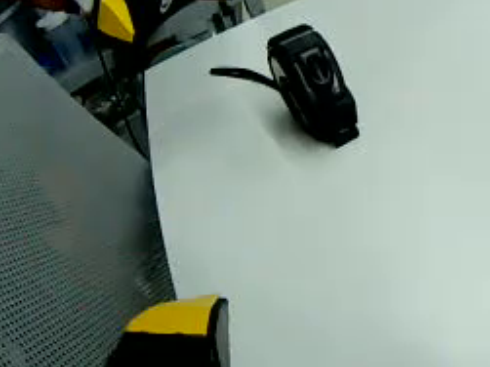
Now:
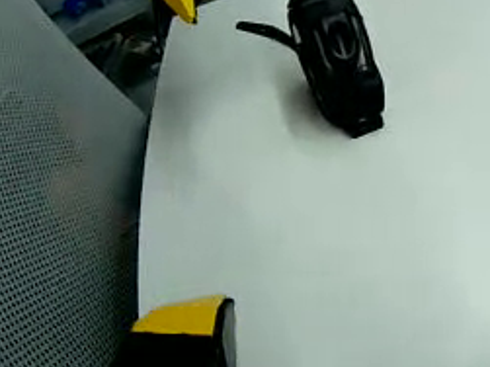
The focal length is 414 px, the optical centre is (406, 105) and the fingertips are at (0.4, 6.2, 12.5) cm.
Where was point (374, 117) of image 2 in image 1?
[351, 128]
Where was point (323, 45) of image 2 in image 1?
[303, 75]
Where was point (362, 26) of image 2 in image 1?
[332, 56]
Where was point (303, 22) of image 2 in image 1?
[284, 58]
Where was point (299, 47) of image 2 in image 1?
[279, 80]
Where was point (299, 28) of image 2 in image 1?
[280, 63]
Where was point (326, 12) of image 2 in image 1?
[303, 48]
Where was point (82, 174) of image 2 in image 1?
[97, 215]
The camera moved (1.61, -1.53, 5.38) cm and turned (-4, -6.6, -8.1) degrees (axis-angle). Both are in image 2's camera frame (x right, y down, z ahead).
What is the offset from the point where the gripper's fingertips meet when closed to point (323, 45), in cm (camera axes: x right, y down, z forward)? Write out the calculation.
Same point in image 1: (303, 75)
Lens distortion: small
Without the rotation = (303, 75) rotated by (4, 6.6, 8.1) degrees = (359, 36)
Parallax in x = 359 - 323 = 36 px
Pixels from centre = 359 - 406 = -47 px
Depth = (focal length * move right - pixels from centre * move ahead) / parallax = (414 * 1.61 - (-47) * 5.38) / 36 = (666.54 - (-252.86)) / 36 = 919.4 / 36 = 25.5 cm
Right of the camera = (x - centre x) * depth / focal length = (323 - 406) * 25.5 / 414 = -5.1 cm
Down from the camera = (y - centre y) * depth / focal length = (45 - 105) * 25.5 / 414 = -3.7 cm
Offset = (right, down, depth) - fingertips = (-5.1, -3.7, 25.5) - (0.4, 6.2, 12.5) = (-5.5, -9.9, 13.0) cm
Would closing now pinch that exact spot? no
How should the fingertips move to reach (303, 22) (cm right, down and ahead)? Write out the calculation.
Same point in image 1: (284, 58)
Lens distortion: small
Without the rotation = (284, 58) rotated by (4, 6.6, 8.1) degrees = (343, 17)
Parallax in x = 343 - 303 = 40 px
Pixels from centre = 343 - 406 = -63 px
Depth = (focal length * move right - pixels from centre * move ahead) / parallax = (414 * 1.61 - (-63) * 5.38) / 40 = (666.54 - (-338.94)) / 40 = 1005.48 / 40 = 25.1 cm
Right of the camera: about -6.5 cm
Down from the camera: about -5.2 cm
Offset = (right, down, depth) - fingertips = (-6.5, -5.2, 25.1) - (0.4, 6.2, 12.5) = (-6.9, -11.4, 12.6) cm
Would closing now pinch that exact spot? no
